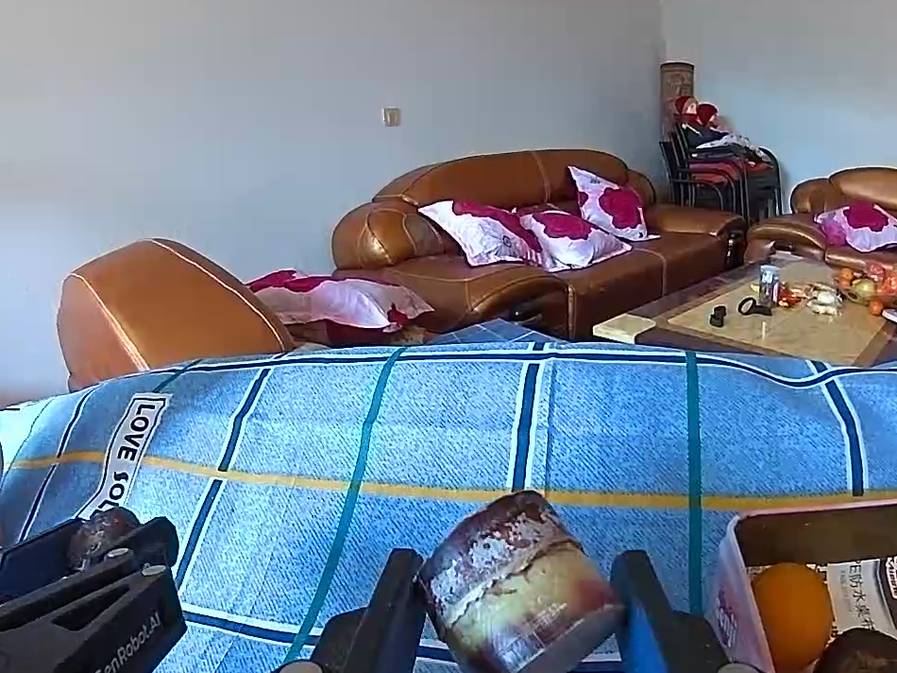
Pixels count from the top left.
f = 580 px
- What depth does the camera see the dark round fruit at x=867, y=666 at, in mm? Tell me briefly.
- Looking through the camera, the dark round fruit at x=867, y=666 is about 146mm away.
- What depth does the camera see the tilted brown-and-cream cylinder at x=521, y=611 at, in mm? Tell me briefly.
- Looking through the camera, the tilted brown-and-cream cylinder at x=521, y=611 is about 93mm away.
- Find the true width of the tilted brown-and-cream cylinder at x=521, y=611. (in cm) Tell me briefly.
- Width-wise, the tilted brown-and-cream cylinder at x=521, y=611 comes in at 3cm.
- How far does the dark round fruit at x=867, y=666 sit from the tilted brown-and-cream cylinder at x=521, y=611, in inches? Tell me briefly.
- The tilted brown-and-cream cylinder at x=521, y=611 and the dark round fruit at x=867, y=666 are 5in apart.
